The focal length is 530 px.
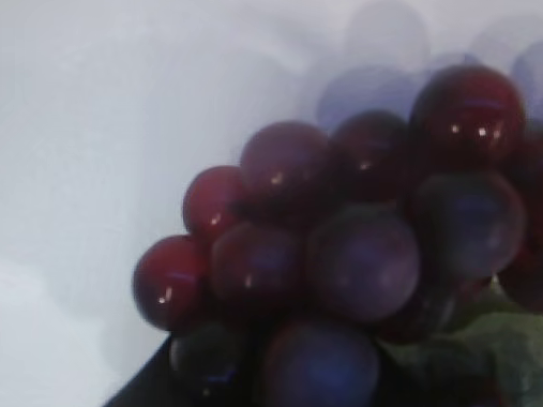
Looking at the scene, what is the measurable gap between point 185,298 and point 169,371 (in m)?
0.014

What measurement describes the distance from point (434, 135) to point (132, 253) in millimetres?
82

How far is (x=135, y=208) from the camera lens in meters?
0.134

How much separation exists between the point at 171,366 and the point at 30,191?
7.1 centimetres

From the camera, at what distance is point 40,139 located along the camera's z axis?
130 millimetres

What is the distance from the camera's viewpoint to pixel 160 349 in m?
0.095

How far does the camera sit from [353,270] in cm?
7.8

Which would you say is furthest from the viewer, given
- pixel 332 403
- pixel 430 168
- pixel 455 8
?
pixel 455 8

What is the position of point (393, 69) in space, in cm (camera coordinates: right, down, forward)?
(2.8, -3.1, 12.4)

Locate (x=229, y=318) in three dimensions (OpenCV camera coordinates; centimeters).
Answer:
(-0.7, 1.9, 8.9)

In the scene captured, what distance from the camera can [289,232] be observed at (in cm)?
9.1

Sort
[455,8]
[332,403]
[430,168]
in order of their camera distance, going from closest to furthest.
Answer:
[332,403] < [430,168] < [455,8]

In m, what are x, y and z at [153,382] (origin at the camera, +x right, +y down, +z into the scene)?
(-0.019, 0.028, 0.083)

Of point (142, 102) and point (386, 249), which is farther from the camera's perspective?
point (142, 102)

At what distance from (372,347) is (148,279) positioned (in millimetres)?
44

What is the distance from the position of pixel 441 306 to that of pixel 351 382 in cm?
2.4

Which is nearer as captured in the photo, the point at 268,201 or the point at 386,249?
the point at 386,249

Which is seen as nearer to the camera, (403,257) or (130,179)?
(403,257)

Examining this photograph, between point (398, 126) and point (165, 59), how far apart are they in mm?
58

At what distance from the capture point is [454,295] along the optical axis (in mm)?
91

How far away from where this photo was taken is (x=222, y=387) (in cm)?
8.2

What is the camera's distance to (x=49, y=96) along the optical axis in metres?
0.127

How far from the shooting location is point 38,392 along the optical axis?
148 mm
